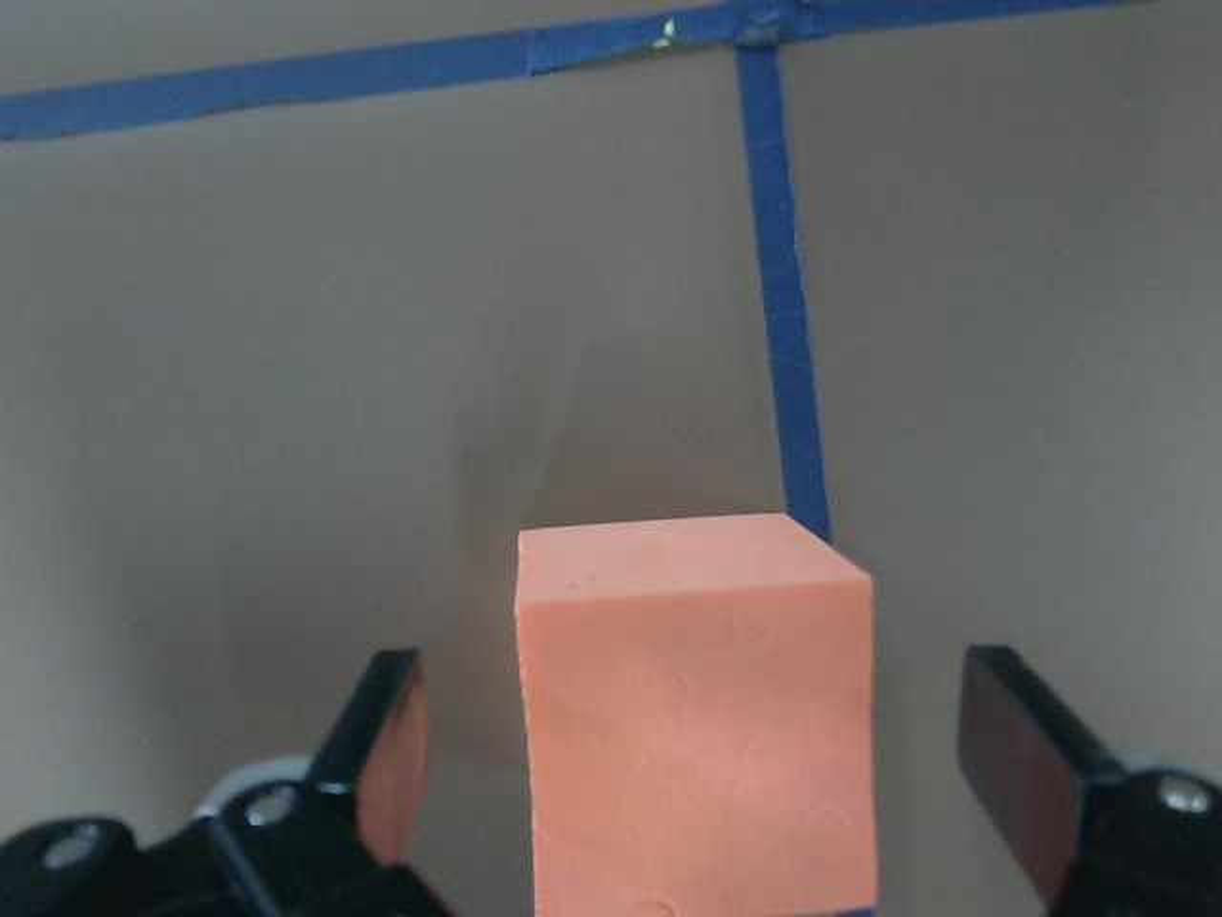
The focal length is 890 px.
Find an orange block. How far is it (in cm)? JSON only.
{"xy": [694, 650], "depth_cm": 15.1}
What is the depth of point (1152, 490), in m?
0.22
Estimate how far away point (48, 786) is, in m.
0.21
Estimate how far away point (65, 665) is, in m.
0.20
